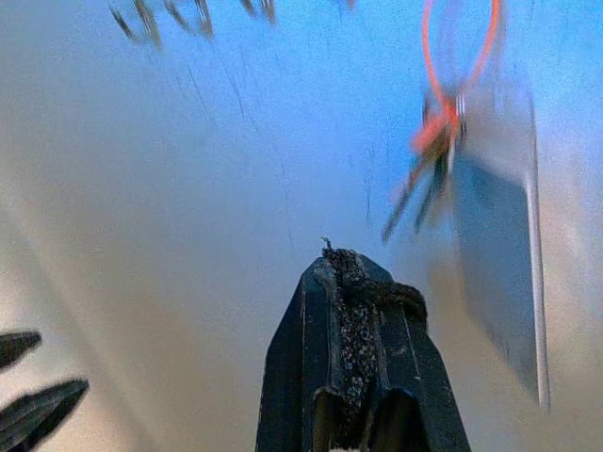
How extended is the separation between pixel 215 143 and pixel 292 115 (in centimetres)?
6.6

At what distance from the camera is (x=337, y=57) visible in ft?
0.521

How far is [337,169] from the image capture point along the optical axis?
183 mm

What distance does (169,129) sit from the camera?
0.831 feet

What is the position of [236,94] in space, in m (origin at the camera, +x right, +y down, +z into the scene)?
(-0.036, -0.067, 0.204)

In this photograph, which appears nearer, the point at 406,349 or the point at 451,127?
the point at 406,349

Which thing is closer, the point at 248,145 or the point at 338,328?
the point at 338,328

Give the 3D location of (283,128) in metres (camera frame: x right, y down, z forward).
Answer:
(-0.010, -0.047, 0.195)

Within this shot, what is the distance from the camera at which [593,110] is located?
113 mm

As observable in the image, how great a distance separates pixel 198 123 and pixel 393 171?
131 millimetres

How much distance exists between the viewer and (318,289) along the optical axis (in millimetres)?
87

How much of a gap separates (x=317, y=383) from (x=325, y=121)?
133 mm

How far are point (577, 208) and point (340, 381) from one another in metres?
0.106

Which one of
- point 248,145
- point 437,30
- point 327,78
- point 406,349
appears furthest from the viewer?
point 248,145

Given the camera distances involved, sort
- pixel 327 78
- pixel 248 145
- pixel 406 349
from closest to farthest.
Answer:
pixel 406 349 → pixel 327 78 → pixel 248 145

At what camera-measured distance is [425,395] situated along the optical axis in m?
0.067

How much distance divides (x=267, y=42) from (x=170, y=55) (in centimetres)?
7.6

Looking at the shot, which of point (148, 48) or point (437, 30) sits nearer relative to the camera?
point (437, 30)

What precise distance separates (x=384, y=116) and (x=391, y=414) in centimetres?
11.9

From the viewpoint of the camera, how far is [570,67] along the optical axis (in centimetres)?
11.2

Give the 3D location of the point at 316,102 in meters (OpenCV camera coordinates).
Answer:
(0.006, -0.054, 0.175)

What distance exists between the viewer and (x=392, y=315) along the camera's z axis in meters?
0.080

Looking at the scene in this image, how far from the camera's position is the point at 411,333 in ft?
0.252
